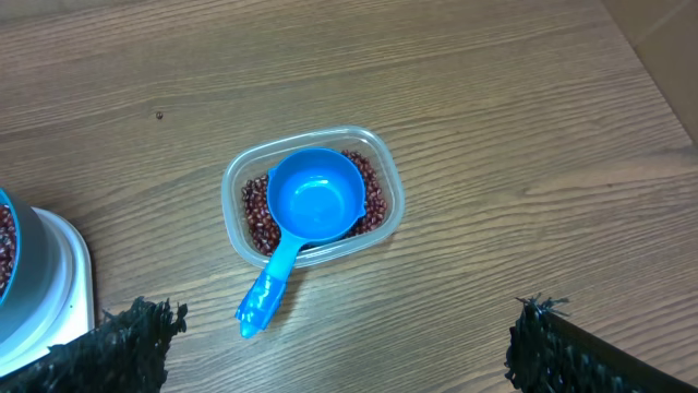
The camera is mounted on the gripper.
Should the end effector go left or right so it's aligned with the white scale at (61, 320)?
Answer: left
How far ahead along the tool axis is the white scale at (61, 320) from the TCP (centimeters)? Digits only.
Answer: 16.3
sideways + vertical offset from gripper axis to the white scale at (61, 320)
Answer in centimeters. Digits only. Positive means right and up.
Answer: [-25.4, -16.0]
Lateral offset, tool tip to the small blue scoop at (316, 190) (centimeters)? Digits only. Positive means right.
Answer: -3.1
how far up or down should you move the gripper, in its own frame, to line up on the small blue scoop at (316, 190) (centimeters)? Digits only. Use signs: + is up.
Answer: -7.4
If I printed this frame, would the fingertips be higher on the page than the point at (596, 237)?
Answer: No
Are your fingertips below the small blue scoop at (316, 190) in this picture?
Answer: Yes
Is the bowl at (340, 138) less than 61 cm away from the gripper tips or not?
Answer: Yes
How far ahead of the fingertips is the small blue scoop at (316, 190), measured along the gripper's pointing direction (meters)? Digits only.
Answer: 0.257
